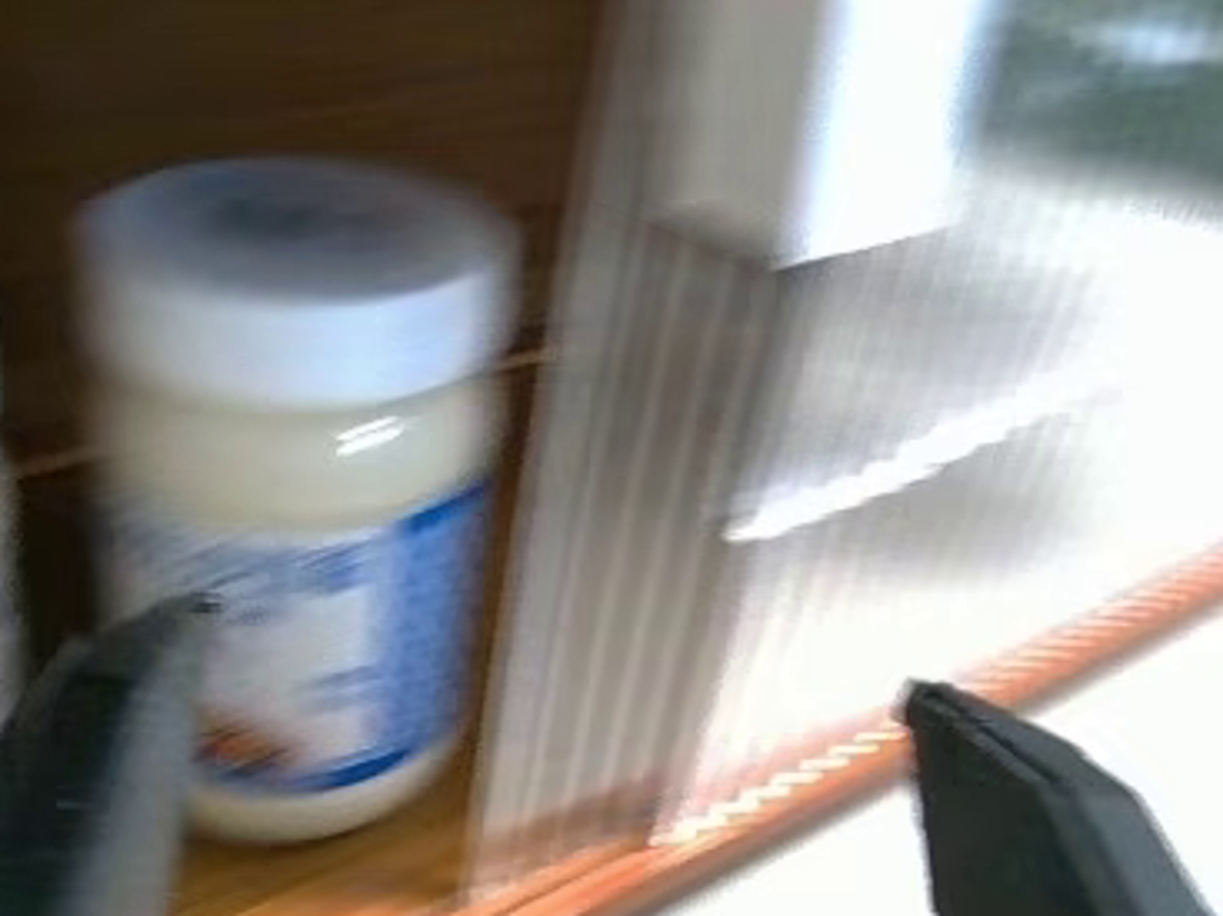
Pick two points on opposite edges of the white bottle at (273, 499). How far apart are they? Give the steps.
Actual size ≈ 5.7 cm
Opposite edges: (104, 499), (484, 499)
Size in the image = 484 - 104 = 380 px
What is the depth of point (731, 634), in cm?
19.9
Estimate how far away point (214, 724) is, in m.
0.208
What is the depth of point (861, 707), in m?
0.249
